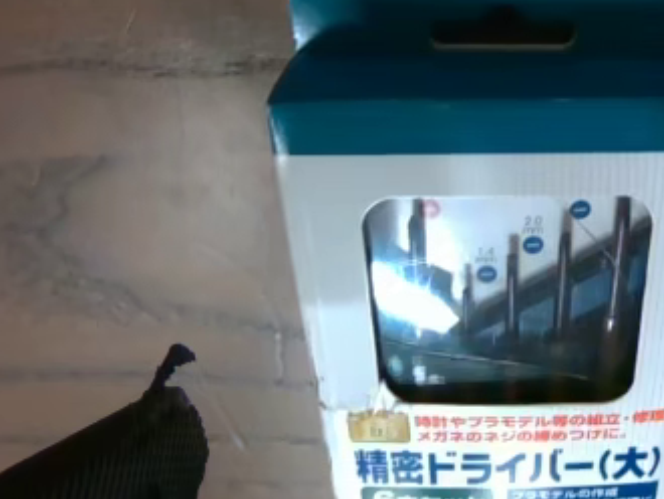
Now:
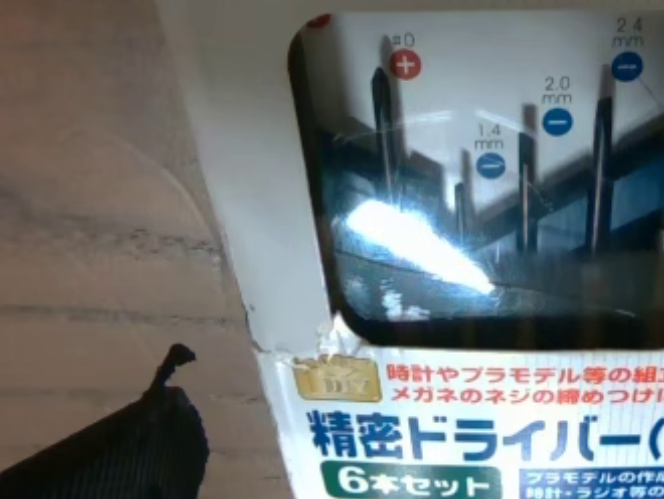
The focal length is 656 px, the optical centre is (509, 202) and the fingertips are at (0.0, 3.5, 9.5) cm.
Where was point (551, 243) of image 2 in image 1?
[529, 327]
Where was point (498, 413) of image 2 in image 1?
[492, 449]
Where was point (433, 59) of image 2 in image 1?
[448, 206]
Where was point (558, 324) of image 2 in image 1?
[534, 386]
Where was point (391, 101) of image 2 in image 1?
[421, 237]
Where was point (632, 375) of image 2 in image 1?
[586, 420]
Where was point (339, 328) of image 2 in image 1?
[383, 392]
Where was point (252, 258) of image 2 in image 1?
[326, 345]
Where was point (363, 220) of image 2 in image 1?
[402, 317]
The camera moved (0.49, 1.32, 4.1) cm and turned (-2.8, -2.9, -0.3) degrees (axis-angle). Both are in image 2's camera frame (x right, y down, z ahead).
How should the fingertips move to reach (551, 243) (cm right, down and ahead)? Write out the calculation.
In image 1: (529, 327)
Lens distortion: small
With the camera's turn undone = (529, 327) rotated by (2.8, 2.9, 0.3) degrees = (561, 295)
Shift in y = 295 − 243 = 52 px
Pixels from centre = 295 − 202 = 93 px
Depth = (focal length × move down − pixels from centre × move ahead) ÷ shift = (656 × 1.32 − 93 × 4.1) ÷ 52 = (865.92 − 381.3) ÷ 52 = 484.62 ÷ 52 = 9.3 cm
Right of the camera = (x − centre x) × depth ÷ focal length = (551 − 509) × 9.3 ÷ 656 = 0.6 cm
Down from the camera = (y − centre y) × depth ÷ focal length = (243 − 202) × 9.3 ÷ 656 = 0.6 cm
From the fingertips = (right, down, depth) − fingertips = (0.6, 0.6, 9.3) − (0.0, 3.5, 9.5) = (0.6, -2.9, -0.2) cm
Between the fingers? no
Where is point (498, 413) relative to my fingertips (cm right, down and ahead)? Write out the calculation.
In image 1: (492, 449)
Lens distortion: small
With the camera's turn undone = (492, 449) rotated by (2.8, 2.9, 0.3) degrees = (524, 413)
Shift in x = 524 − 498 = 26 px
Pixels from centre = 524 − 509 = 15 px
Depth = (focal length × move right − pixels from centre × move ahead) ÷ shift = (656 × 0.49 − 15 × 4.1) ÷ 26 = (321.44 − 61.5) ÷ 26 = 259.94 ÷ 26 = 10.0 cm
Right of the camera = (x − centre x) × depth ÷ focal length = (498 − 509) × 10.0 ÷ 656 = -0.2 cm
Down from the camera = (y − centre y) × depth ÷ focal length = (413 − 202) × 10.0 ÷ 656 = 3.2 cm
From the fingertips = (right, down, depth) − fingertips = (-0.2, 3.2, 10.0) − (0.0, 3.5, 9.5) = (-0.2, -0.3, 0.5) cm
Between the fingers? maybe
